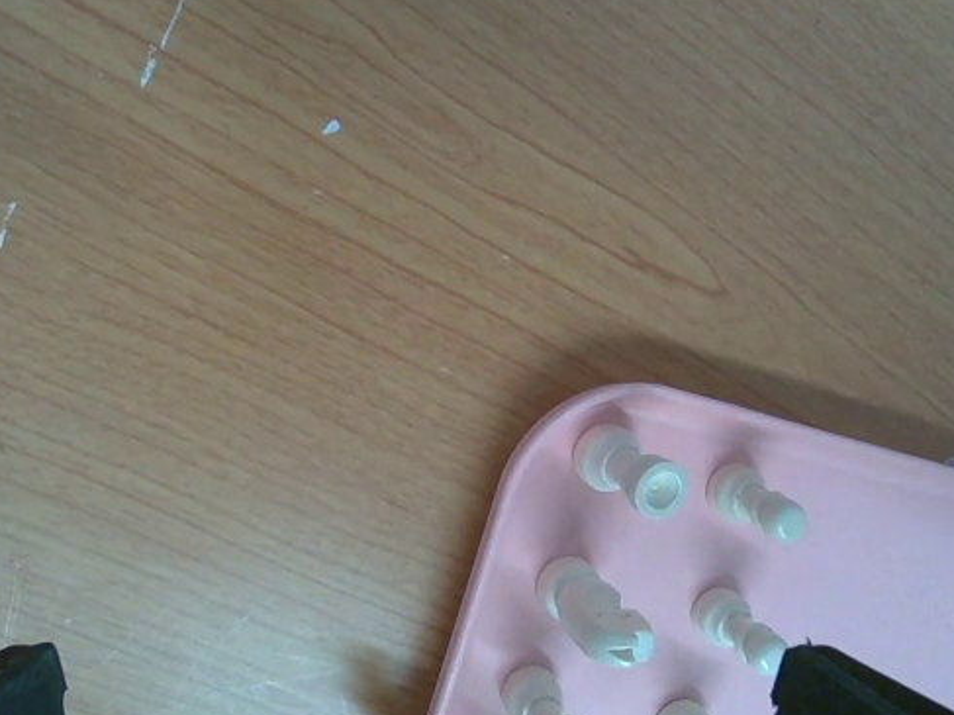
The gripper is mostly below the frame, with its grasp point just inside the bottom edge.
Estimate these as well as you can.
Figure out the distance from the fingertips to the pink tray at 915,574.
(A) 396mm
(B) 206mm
(B)
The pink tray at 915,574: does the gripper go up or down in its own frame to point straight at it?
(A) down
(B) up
(A)
